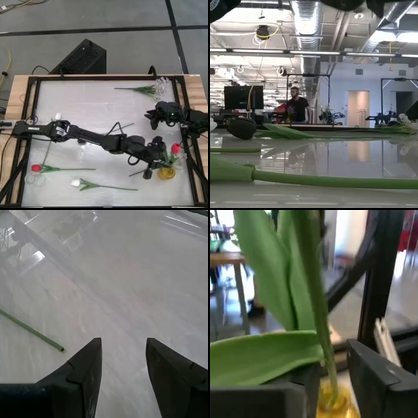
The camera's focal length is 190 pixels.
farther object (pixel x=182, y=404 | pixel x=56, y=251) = Pixel x=56, y=251.
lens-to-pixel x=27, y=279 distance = 261 millimeters.
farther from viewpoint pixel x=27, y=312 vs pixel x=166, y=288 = Pixel x=27, y=312.
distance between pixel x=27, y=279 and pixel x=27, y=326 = 83 millimeters.
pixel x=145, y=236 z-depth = 242 millimeters.
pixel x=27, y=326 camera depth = 210 millimeters.
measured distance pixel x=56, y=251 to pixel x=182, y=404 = 269 millimeters.
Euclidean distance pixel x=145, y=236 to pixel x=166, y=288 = 94 millimeters.
